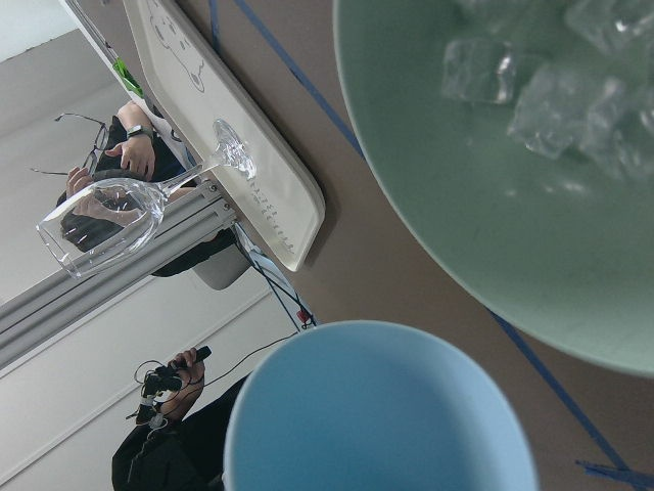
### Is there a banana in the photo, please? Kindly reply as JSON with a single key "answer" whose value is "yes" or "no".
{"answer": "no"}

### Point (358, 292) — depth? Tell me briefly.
About 17.7 inches from the camera.

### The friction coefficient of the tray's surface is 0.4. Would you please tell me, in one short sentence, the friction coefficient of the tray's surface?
The friction coefficient of the tray's surface is 0.4.

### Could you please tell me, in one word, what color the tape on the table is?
Blue

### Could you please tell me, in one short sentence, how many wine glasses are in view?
There is one wine glass in view.

